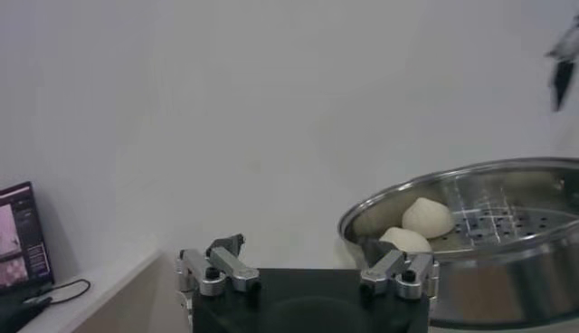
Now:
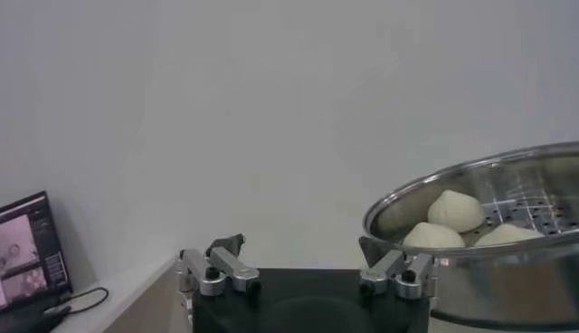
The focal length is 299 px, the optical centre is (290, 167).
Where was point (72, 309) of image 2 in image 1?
[53, 300]
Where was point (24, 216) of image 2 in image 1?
[8, 206]
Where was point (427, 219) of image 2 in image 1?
[401, 224]
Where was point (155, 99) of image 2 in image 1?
[145, 95]
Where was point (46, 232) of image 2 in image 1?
[30, 222]
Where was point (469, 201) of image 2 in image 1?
[440, 208]
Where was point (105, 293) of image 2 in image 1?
[87, 285]
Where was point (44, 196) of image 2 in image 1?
[29, 187]
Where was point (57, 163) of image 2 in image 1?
[43, 154]
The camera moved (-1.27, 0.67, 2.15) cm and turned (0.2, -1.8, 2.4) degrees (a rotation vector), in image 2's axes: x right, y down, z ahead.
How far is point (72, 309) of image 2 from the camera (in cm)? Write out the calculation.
In image 1: (53, 300)
Lens distortion: small
Without the rotation = (53, 300) rotated by (-0.2, 1.8, -2.4) degrees = (73, 308)
Disparity in x = 73 − 72 = 1 px, too small to triangulate
Depth ≈ 54.1 cm
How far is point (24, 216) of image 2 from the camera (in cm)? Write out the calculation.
In image 1: (8, 206)
Lens distortion: small
Without the rotation = (8, 206) rotated by (-0.2, 1.8, -2.4) degrees = (27, 217)
Disparity in x = 27 − 24 = 3 px, too small to triangulate
Depth ≈ 67.5 cm
